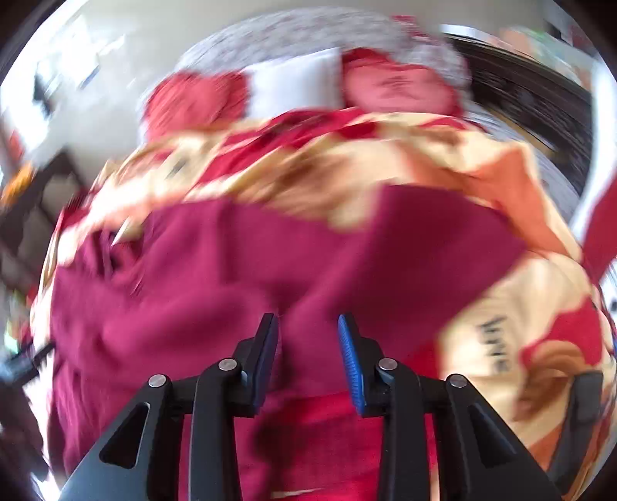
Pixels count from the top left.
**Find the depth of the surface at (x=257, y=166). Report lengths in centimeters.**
Roughly 25.0 cm.

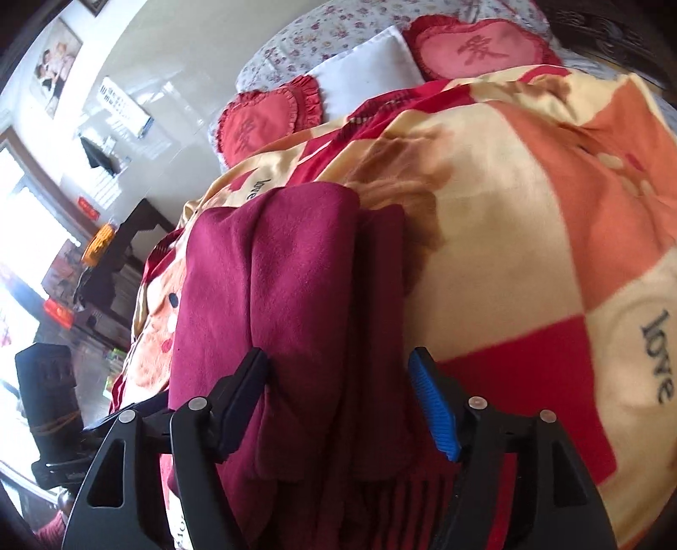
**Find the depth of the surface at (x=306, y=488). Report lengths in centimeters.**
Roughly 9.4 cm.

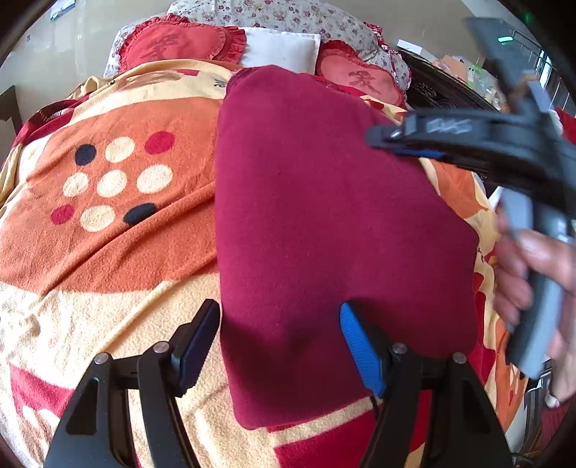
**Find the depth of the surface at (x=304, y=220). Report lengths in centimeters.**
Roughly 11.9 cm.

